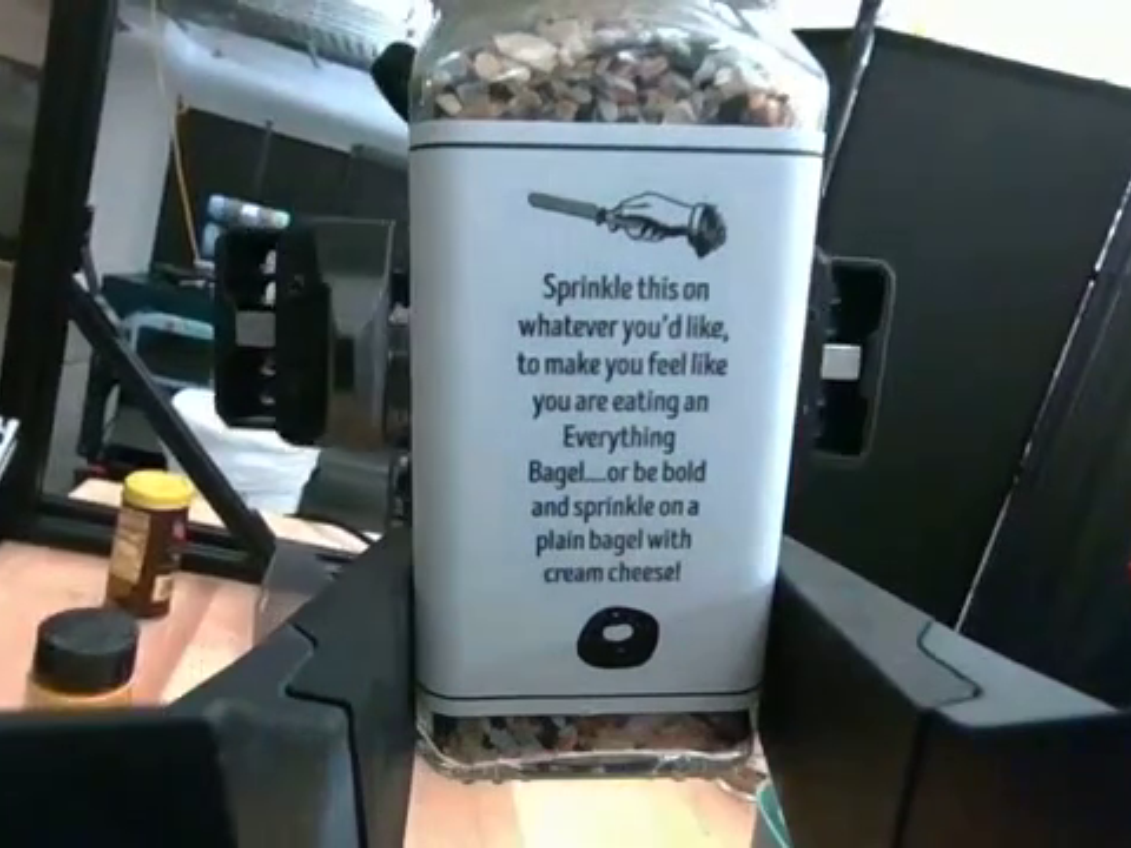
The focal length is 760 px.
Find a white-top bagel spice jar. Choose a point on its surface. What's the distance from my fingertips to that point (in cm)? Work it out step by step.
Where the fingertips would meet: at (579, 558), depth: about 10.9 cm
White-top bagel spice jar: at (613, 166), depth: about 7.2 cm
Forward = object depth - fingertip depth = 7.2 - 10.9 = -3.7 cm
Right of the fingertips: about 0.0 cm
Down from the fingertips: about -4.3 cm
Distance = sqrt(forward^2 + right^2 + down^2) = sqrt((-3.7)^2 + 0.0^2 + (-4.3)^2) = 5.7 cm
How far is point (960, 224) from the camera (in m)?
1.372
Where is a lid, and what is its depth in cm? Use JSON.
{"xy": [86, 637], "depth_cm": 35.6}
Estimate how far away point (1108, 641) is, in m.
1.470
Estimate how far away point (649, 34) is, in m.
0.070
